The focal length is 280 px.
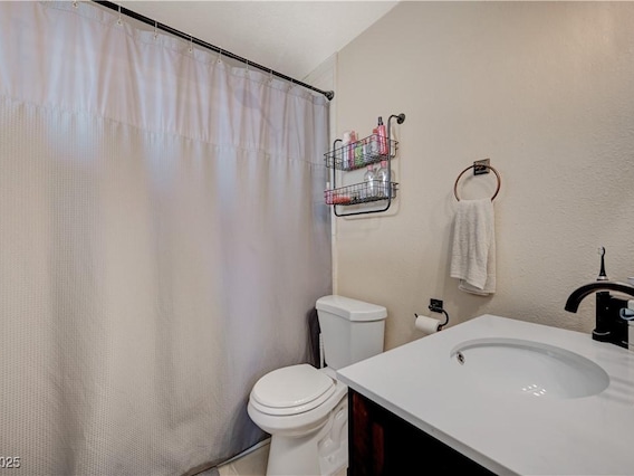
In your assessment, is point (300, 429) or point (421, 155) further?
point (421, 155)

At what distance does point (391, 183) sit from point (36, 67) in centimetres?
153

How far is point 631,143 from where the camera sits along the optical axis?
82cm

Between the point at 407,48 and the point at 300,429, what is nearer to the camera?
the point at 300,429

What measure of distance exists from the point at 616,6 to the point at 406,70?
0.73 meters

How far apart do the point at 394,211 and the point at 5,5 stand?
175cm

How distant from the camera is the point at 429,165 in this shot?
132cm

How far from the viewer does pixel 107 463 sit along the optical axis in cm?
112

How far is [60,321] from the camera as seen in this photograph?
3.46ft

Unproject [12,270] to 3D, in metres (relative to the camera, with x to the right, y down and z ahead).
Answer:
(-1.08, 0.12, 0.98)

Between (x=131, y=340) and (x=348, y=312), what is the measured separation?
0.98 metres

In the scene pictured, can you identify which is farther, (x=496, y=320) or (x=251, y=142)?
(x=251, y=142)

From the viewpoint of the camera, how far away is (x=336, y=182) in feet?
5.98

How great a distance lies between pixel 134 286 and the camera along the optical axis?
3.93 ft

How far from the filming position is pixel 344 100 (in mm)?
1760

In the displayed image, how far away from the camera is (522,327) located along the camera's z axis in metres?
0.92

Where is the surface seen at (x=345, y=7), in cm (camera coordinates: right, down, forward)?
(15, -119, 143)

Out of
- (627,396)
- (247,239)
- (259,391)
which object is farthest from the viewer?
(247,239)

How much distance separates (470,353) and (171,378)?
49.3 inches

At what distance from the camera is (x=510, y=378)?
801 mm

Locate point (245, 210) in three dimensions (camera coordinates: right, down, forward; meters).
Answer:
(-0.39, -0.15, 1.51)

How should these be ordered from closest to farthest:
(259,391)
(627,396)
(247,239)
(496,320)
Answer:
1. (627,396)
2. (496,320)
3. (259,391)
4. (247,239)

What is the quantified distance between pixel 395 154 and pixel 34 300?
1662 millimetres
